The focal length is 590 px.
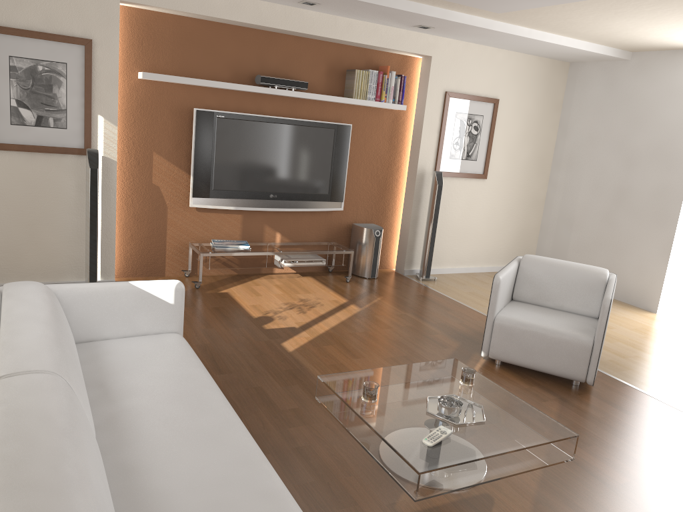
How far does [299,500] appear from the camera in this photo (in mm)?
2513

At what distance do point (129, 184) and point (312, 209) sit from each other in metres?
1.76

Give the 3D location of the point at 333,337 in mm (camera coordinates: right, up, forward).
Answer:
(-62, -611, 4427)

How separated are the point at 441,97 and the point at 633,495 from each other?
14.4 ft

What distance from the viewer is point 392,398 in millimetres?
2873

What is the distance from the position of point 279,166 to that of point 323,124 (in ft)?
2.02

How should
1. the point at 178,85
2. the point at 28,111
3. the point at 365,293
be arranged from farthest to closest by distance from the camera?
the point at 365,293
the point at 178,85
the point at 28,111

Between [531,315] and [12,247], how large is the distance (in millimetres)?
3985

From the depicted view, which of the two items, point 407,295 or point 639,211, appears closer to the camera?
point 407,295

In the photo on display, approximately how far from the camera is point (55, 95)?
14.8 feet

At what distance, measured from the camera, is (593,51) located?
5.95 metres

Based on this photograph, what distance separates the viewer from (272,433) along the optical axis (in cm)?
301

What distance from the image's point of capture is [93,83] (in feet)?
15.2

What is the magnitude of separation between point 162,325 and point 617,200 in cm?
519

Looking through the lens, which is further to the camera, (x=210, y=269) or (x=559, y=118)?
(x=559, y=118)

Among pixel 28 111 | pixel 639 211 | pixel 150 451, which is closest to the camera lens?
pixel 150 451

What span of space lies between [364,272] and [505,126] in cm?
235

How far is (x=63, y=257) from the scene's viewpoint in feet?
15.9

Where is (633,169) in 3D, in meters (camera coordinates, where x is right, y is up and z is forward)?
(3.07, 0.91, 6.22)

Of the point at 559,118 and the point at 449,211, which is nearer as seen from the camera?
the point at 449,211

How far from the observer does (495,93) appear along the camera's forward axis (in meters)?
6.50

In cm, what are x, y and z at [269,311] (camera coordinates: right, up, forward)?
(-60, -45, 487)

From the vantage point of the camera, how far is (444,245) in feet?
22.0
